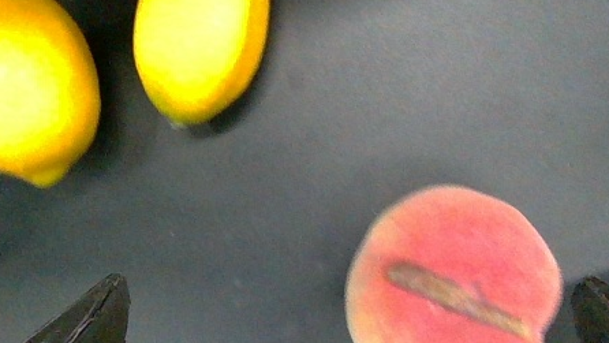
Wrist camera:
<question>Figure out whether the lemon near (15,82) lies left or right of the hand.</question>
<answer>left</answer>
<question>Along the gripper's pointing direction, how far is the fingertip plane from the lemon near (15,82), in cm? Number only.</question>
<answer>13.7</answer>
